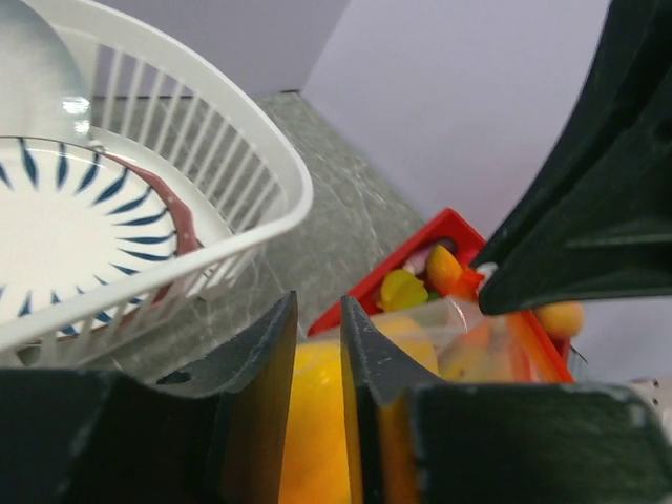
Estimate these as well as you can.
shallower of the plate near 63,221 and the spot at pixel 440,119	the plate near 63,221
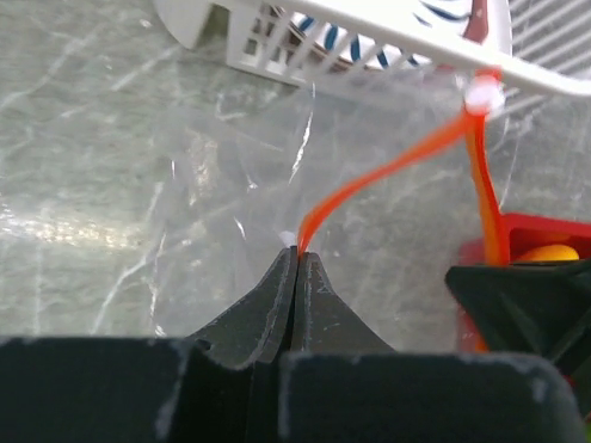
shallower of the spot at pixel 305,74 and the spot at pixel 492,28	the spot at pixel 305,74
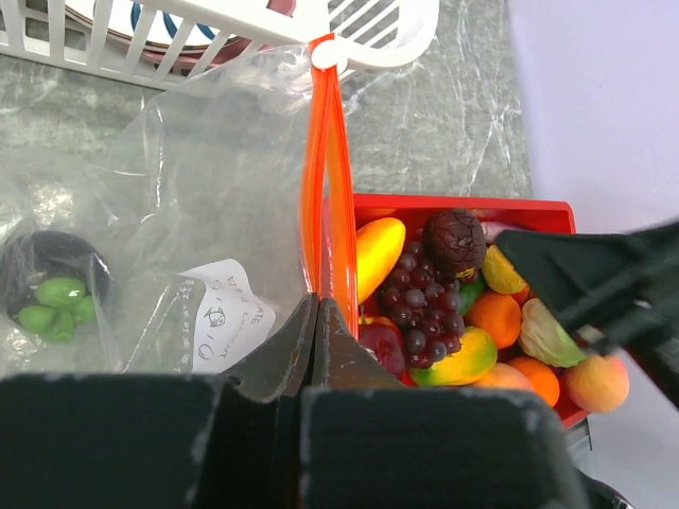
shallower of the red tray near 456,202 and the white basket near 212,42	the white basket
